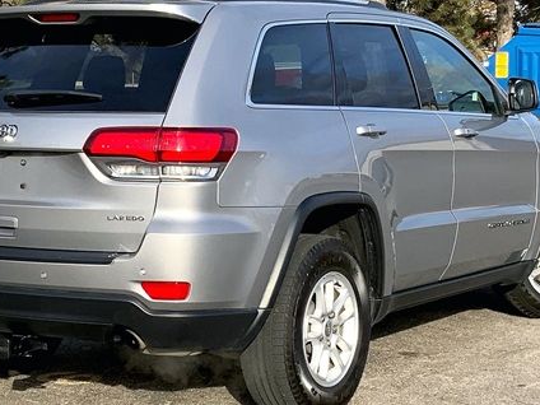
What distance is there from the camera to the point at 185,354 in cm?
438

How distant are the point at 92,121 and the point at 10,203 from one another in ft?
1.60

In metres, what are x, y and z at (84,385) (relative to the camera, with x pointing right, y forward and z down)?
(-0.91, 5.46, 0.90)

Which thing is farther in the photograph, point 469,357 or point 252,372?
point 469,357

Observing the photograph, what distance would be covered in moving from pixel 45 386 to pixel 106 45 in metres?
1.85

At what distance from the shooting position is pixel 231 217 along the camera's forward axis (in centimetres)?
426

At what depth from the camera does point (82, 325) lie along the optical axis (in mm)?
4277

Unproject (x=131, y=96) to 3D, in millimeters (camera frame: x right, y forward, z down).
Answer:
(-539, 4321, -415)

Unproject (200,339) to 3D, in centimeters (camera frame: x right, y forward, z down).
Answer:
(-27, 431, 53)

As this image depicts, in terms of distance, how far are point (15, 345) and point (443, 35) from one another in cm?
296

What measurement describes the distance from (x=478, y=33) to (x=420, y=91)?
83.2ft

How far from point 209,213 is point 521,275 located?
3007 millimetres

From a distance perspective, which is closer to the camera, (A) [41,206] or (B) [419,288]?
(A) [41,206]

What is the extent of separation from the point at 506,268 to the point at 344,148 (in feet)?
6.39

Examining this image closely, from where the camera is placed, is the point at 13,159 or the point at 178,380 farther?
the point at 178,380

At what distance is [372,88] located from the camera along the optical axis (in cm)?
534

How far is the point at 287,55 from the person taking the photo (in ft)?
16.0

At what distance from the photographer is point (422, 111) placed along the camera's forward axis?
18.5 feet

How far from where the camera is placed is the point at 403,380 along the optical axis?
5528mm

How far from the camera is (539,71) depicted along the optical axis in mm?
15292

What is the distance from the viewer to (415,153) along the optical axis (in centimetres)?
546
